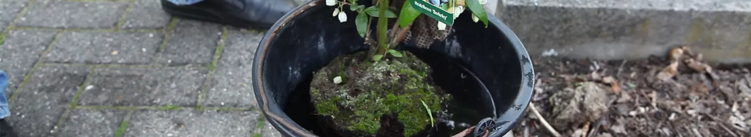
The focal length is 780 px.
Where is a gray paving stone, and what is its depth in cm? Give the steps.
Position in the image: (144, 87)
Edge pixels: (81, 93), (203, 83)
Size in the image = √((203 − 81)² + (93 − 83)²) = 122 px
Physical size ≈ 19.5 cm
Distance = focal length × physical size / size in the image = 780 × 19.5 / 122 = 124.7 cm
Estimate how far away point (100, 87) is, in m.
1.237
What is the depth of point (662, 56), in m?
1.303
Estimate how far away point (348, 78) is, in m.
0.939
